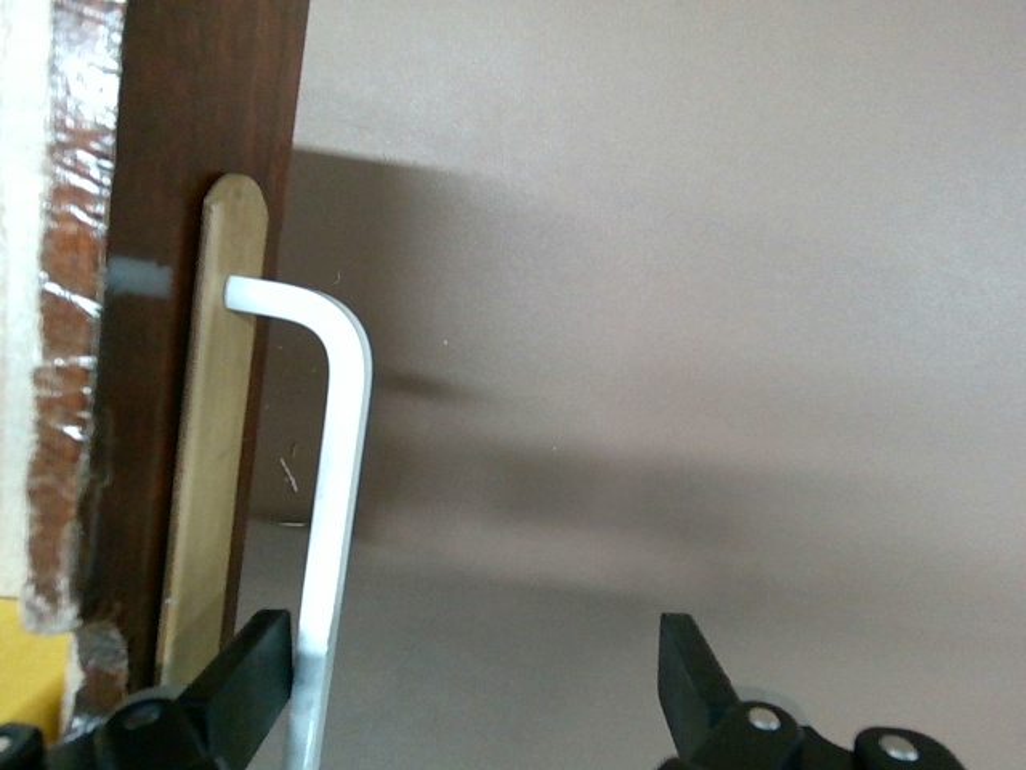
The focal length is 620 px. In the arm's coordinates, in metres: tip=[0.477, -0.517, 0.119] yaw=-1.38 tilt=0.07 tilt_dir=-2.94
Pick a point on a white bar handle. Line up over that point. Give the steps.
White bar handle: at (308, 308)
Spot straight below the gripper: (495, 481)
Error right in the picture: about -0.033 m
Error up in the picture: about 0.085 m
Picture right, in the arm's axes = (cos(yaw), sin(yaw)) = (cos(-1.38), sin(-1.38)) = (0.190, -0.982)
Picture up, in the arm's axes = (-sin(yaw), cos(yaw)) = (0.982, 0.190)
Move = error right * picture right + error up * picture up = -0.033 * (0.190, -0.982) + 0.085 * (0.982, 0.190) = (0.077, 0.049) m
Target = tip + move = (0.477, -0.517) + (0.077, 0.049) = (0.554, -0.468) m
Length of the move = sqrt(0.077^2 + 0.049^2) = 0.091 m
Already lined up (within 0.02 m)? 0.091 >= 0.02, so no
